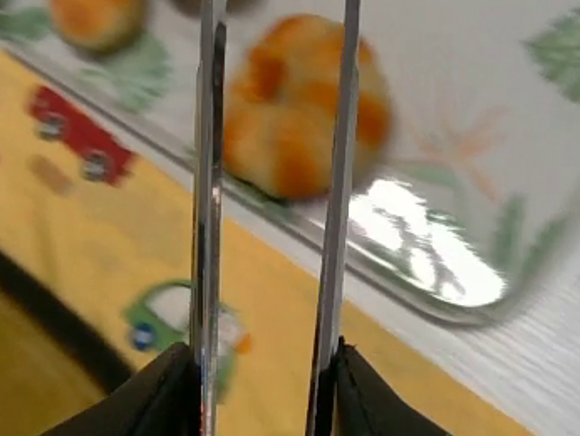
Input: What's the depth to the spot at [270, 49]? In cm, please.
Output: Around 41.0 centimeters
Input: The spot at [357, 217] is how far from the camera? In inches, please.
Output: Around 15.5 inches
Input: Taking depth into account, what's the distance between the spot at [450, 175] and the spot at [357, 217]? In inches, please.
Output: Around 2.3 inches
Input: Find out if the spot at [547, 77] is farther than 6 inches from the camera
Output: Yes
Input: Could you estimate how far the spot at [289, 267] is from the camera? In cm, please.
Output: Around 40.0 centimeters
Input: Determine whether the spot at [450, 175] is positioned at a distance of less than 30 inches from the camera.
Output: Yes
